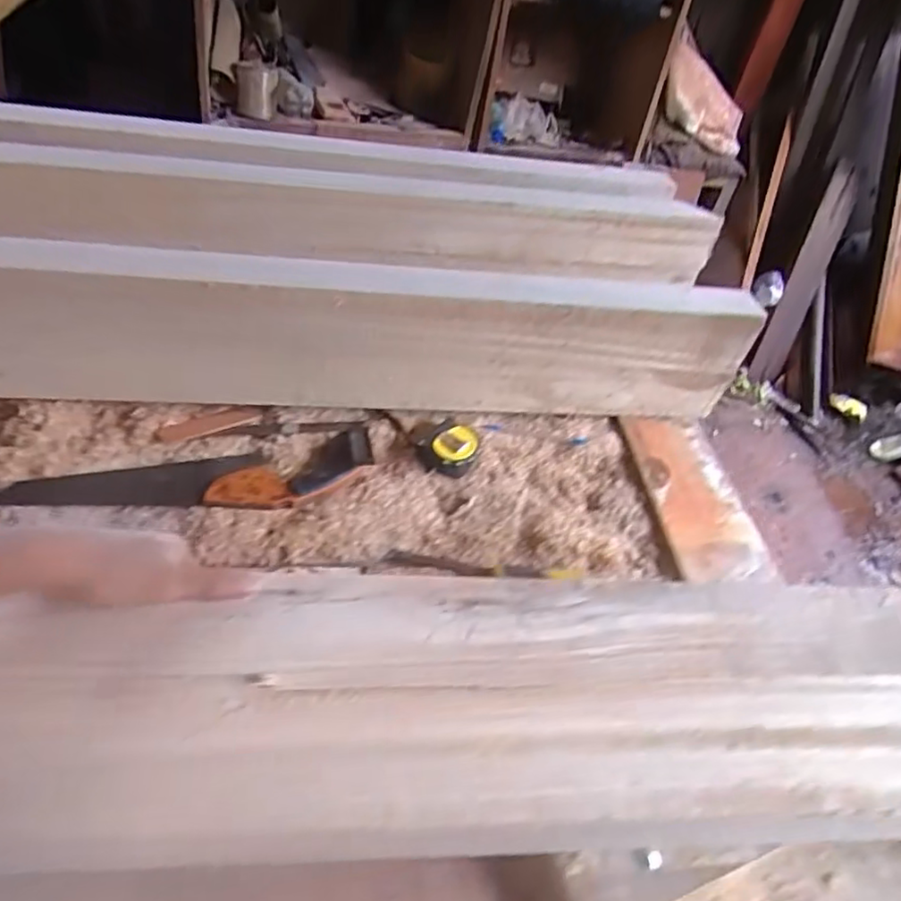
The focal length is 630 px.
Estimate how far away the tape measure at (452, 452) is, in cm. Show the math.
Edges: (415, 448), (479, 448)
Actual span ≈ 8.0 cm
Span in the image = 479 - 415 = 64 px
Depth = focal length · actual span / span in the image = 630 · 8.0 / 64 = 78.8 cm
